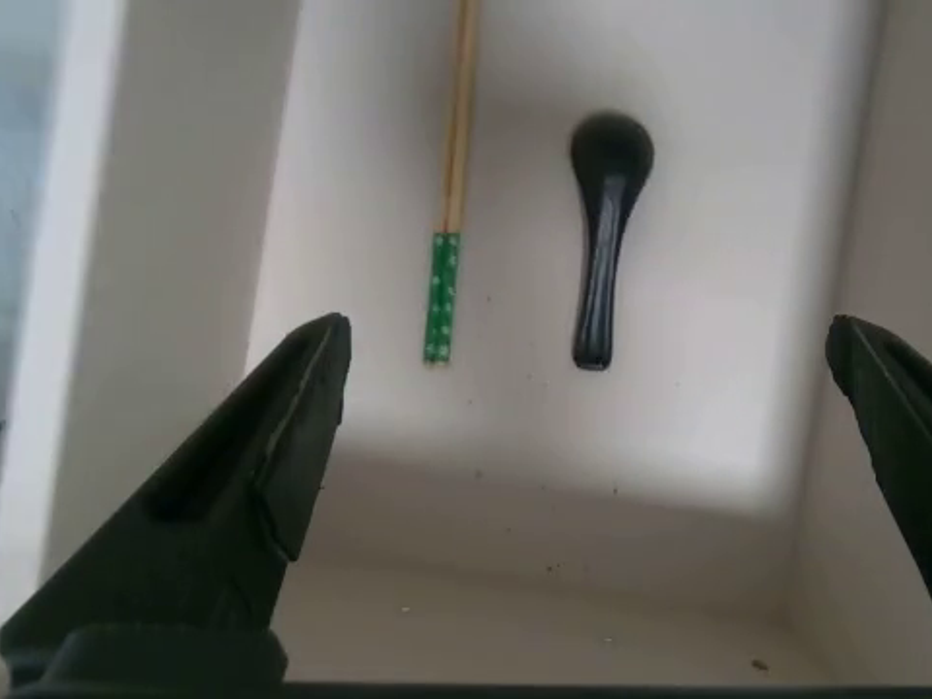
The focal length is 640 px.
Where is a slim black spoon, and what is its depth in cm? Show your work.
Pixel: (600, 245)
Edges: (611, 113), (611, 358)
Size in pixels = 358 - 113 = 245 px
Physical size ≈ 13.2 cm
Distance from the camera = focal length × physical size / size in pixels = 640 × 13.2 / 245 = 34.5 cm
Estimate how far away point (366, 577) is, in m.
0.341
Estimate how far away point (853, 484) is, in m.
0.321
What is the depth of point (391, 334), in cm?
36.2
